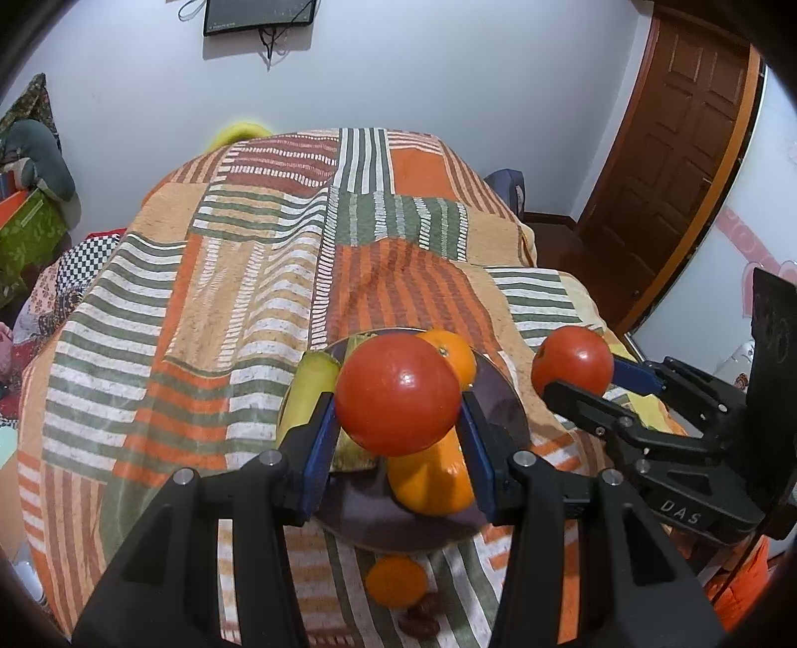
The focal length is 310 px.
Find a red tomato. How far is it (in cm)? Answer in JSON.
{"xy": [397, 392], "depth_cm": 9.4}
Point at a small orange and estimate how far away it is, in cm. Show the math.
Location: (449, 345)
Opposite edges: (434, 329), (474, 377)
Size in pixels = √((474 - 434)² + (377 - 329)²) = 62 px
Real size ≈ 5.0 cm
Depth = focal length × real size / size in pixels = 310 × 5.0 / 62 = 25.0 cm
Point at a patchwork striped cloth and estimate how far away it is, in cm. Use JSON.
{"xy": [280, 246], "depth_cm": 35.9}
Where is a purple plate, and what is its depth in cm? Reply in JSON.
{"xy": [361, 511], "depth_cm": 17.8}
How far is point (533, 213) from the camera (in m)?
1.83
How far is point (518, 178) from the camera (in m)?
1.28
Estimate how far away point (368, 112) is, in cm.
105.4
